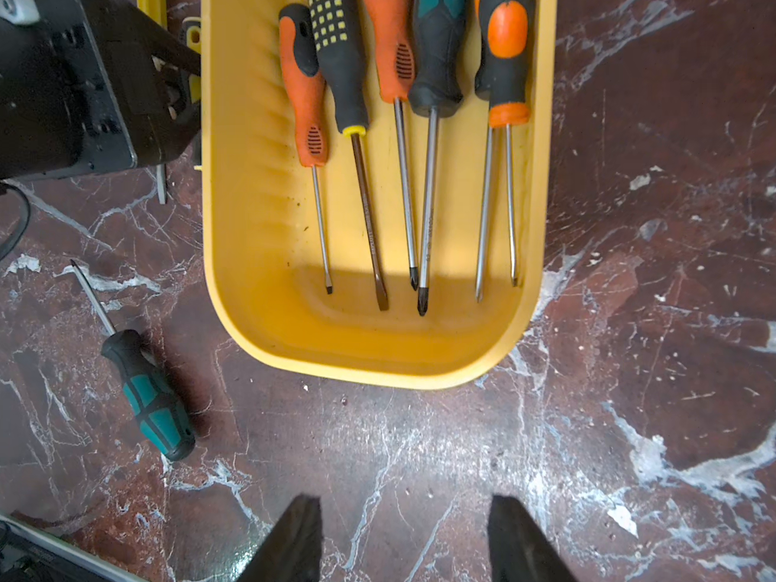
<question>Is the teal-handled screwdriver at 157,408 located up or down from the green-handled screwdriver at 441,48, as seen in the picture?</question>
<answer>down</answer>
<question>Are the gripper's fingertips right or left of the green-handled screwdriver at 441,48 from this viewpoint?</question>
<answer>left</answer>
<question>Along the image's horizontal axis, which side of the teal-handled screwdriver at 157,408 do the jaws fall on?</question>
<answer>right</answer>
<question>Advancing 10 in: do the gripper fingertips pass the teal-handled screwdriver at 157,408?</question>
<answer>yes</answer>
